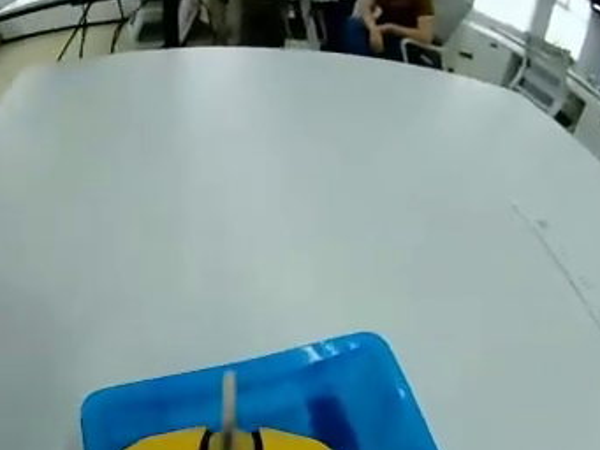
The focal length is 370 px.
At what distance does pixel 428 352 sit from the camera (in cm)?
21.1

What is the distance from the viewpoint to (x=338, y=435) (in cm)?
15.8

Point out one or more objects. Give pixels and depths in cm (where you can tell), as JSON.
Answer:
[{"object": "tweezers", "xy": [227, 406]}, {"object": "container", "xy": [373, 406], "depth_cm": 14.1}]

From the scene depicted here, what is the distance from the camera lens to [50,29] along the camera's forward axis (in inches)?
113.92

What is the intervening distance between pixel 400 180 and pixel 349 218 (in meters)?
0.093

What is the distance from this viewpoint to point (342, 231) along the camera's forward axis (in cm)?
27.5

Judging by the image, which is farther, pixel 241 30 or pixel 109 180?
pixel 241 30

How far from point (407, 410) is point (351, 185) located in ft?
0.725

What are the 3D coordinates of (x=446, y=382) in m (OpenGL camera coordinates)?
(0.091, -0.091, -0.197)

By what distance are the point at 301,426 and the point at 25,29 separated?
4443 mm

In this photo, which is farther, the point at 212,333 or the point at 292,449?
the point at 212,333

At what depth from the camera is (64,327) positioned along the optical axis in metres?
0.169

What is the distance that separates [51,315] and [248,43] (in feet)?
8.328

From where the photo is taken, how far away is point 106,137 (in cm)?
31.3

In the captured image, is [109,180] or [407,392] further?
[109,180]

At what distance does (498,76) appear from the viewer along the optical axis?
2.473 meters

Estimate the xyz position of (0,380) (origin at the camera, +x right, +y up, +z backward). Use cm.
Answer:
(-15.2, -8.1, -13.4)

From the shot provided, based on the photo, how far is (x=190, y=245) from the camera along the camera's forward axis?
234mm
